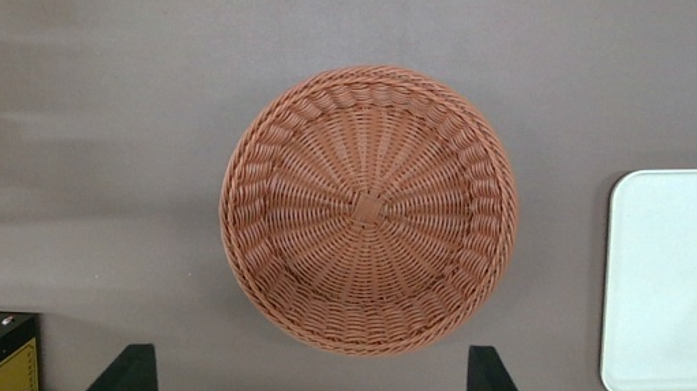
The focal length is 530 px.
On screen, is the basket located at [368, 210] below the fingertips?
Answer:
No.
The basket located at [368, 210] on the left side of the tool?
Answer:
no
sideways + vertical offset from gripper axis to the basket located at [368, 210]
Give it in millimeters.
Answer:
29 mm right and 42 mm down.
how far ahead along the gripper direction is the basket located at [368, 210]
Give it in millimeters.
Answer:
398 mm forward.
